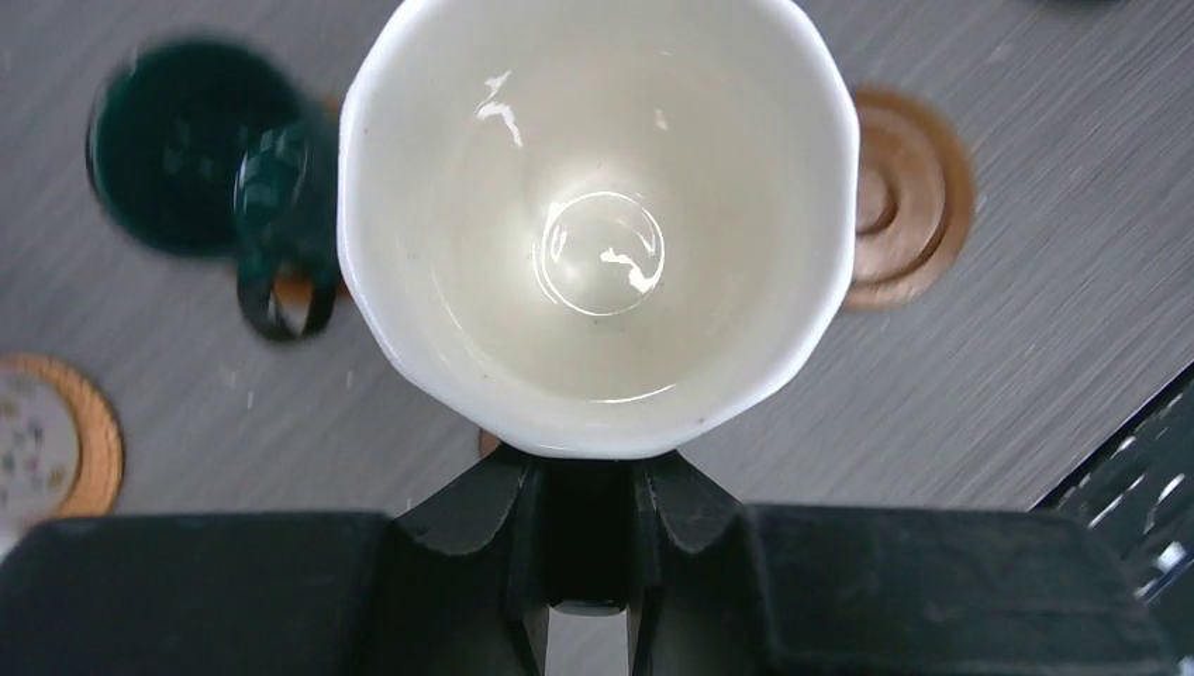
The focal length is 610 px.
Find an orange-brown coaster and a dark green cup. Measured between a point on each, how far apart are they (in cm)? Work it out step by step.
Orange-brown coaster: pixel (914, 165), depth: about 29.6 cm
Dark green cup: pixel (209, 137), depth: about 27.6 cm
Gap across the image: about 33.4 cm
Depth gap = 29.6 - 27.6 = 2.0 cm
Distance = sqrt(gap across the image^2 + depth gap^2) = sqrt(33.4^2 + 2.0^2) = 33.5 cm
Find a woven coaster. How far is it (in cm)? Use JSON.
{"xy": [93, 492], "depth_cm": 31.9}
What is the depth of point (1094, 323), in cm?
30.0
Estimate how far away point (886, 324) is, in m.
0.305
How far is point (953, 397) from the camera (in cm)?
30.3
